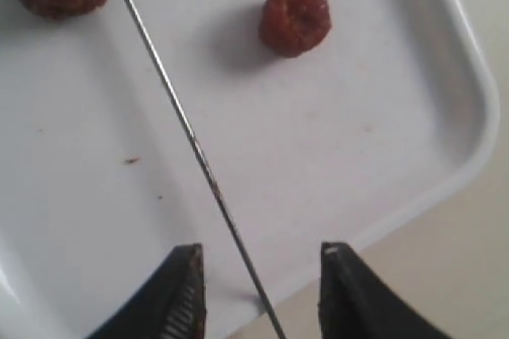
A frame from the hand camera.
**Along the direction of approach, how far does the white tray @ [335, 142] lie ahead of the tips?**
0.074 meters.

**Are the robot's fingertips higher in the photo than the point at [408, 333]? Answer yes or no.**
Yes.

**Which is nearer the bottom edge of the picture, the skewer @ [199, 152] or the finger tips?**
The finger tips.

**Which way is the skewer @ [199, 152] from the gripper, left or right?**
Left.

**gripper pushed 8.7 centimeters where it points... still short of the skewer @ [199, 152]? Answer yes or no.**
No.

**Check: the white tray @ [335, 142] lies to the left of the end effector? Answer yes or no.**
No.

